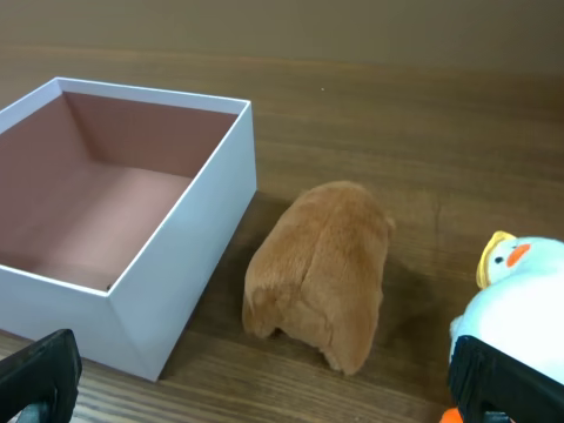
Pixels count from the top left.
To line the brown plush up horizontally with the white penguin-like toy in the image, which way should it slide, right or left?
right
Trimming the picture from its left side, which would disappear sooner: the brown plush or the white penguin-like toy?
the brown plush
